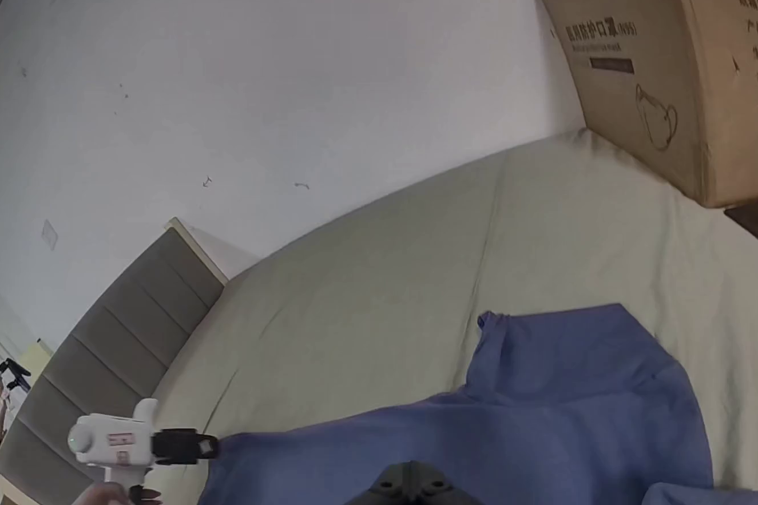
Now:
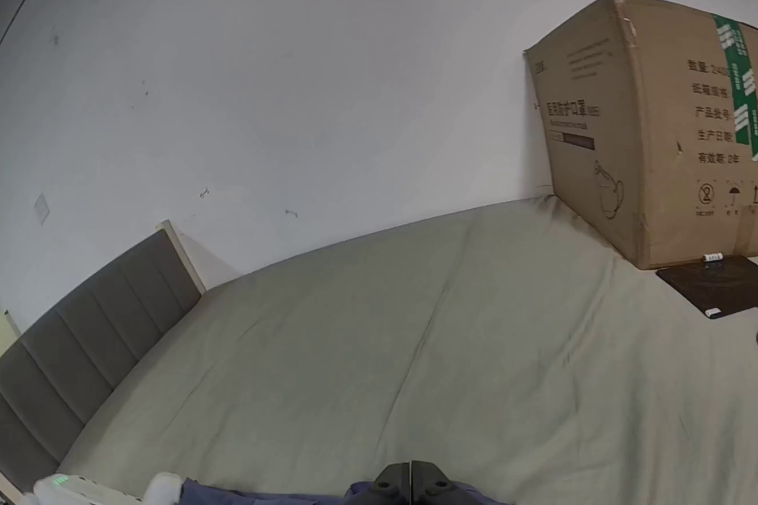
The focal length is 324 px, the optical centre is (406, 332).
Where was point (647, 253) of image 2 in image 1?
[712, 189]
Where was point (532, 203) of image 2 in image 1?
[565, 139]
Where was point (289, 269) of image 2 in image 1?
[309, 245]
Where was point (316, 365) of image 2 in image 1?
[349, 356]
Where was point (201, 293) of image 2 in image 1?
[224, 284]
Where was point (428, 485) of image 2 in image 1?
on the gripper
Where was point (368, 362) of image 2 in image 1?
[408, 347]
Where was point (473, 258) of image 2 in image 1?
[513, 207]
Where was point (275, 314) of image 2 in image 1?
[299, 298]
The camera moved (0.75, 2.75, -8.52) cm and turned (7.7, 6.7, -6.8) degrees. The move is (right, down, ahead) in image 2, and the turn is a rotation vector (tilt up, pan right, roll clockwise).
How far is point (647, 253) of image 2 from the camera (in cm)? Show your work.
Match in image 1: (712, 189)
Lens distortion: too large to triangulate
Estimated depth ~ 48.4 cm
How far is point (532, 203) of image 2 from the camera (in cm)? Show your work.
Match in image 1: (565, 139)
Lens distortion: too large to triangulate
Estimated depth ~ 93.0 cm
